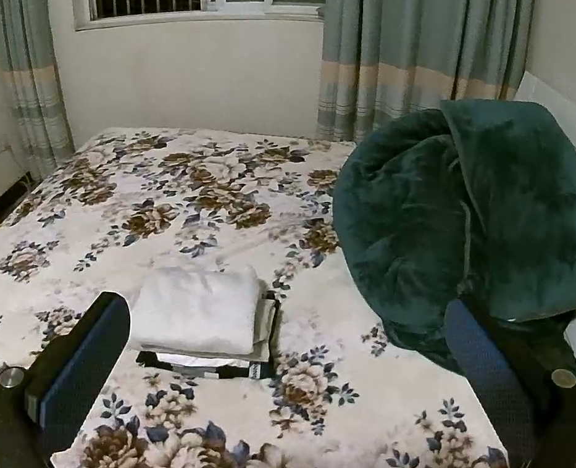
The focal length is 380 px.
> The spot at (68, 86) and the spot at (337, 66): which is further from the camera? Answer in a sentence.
I'd go with the spot at (68, 86).
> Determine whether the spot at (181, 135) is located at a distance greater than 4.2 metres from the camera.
no
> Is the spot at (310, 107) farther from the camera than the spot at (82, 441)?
yes
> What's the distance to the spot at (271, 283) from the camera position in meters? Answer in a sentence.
The depth is 1.05 metres.
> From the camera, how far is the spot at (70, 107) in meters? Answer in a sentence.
It's 2.02 metres away.
